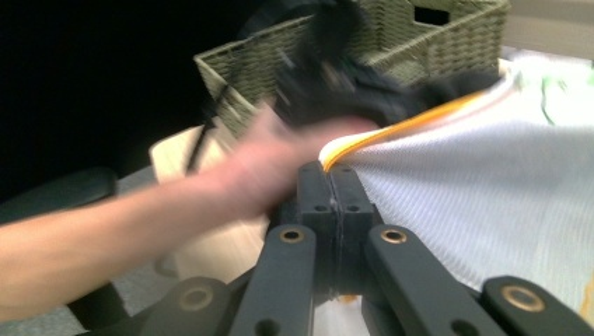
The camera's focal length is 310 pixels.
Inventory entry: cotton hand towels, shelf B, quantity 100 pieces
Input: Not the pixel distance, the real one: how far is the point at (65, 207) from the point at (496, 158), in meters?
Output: About 0.44m
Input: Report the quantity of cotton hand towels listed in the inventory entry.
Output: The listed quantity is 100 pieces.
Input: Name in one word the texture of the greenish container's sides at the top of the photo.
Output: Woven
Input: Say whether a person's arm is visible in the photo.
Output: Yes, it is.
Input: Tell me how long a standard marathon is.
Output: A standard marathon is about 42.195 kilometres long.
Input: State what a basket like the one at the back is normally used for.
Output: It is normally used for holding or storing things.
